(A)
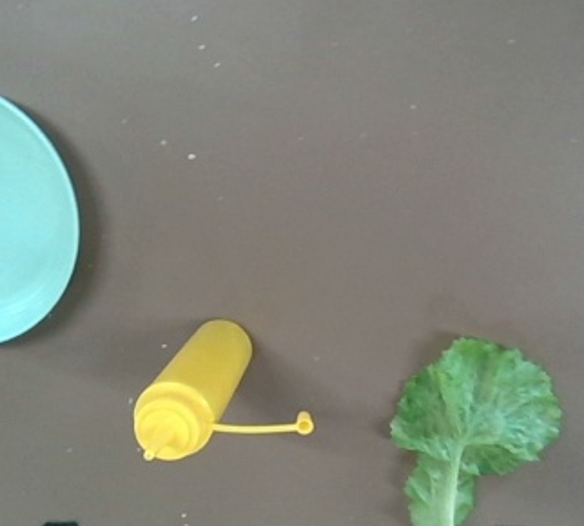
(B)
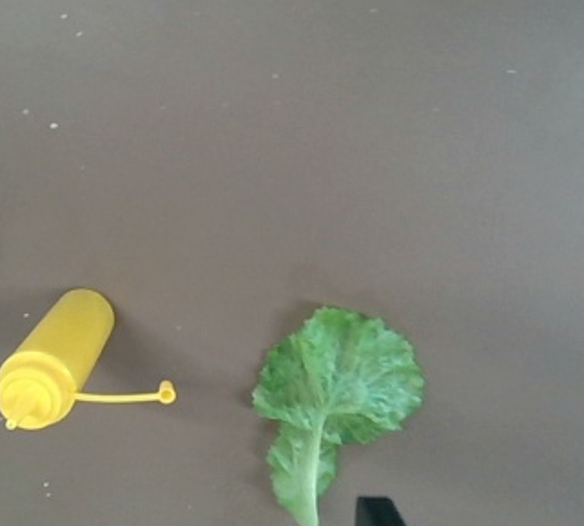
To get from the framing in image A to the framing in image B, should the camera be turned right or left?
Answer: right
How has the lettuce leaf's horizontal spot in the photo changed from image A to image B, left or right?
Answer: left
